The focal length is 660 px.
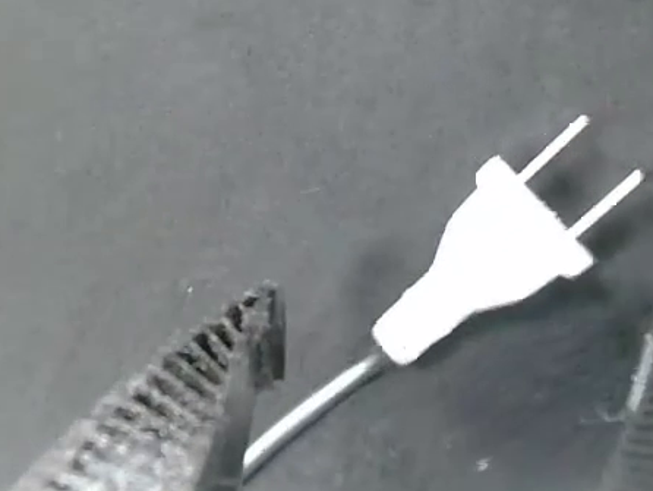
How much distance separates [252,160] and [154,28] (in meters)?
0.042

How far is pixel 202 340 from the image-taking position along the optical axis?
0.365ft

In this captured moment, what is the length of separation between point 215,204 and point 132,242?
0.079 feet

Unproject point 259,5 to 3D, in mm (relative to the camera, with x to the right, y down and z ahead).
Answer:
(-15, -54, 147)

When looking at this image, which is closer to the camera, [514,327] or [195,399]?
[195,399]

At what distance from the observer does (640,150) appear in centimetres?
11.8

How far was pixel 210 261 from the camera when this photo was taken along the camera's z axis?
149mm

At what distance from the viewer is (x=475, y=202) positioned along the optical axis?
4.80 inches

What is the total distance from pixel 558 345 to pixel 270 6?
0.093m

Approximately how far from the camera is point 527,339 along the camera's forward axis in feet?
0.407

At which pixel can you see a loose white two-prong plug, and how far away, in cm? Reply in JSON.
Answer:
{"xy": [489, 260], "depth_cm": 12.1}

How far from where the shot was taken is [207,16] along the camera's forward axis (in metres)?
0.151

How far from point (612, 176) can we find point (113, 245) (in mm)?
110

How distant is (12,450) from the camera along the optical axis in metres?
0.169

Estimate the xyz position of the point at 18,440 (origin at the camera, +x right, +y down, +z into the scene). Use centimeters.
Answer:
(-7.6, 4.8, 16.8)

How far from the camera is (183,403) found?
3.83 inches

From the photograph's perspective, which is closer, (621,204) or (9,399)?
(621,204)

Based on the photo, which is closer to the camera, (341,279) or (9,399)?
(341,279)
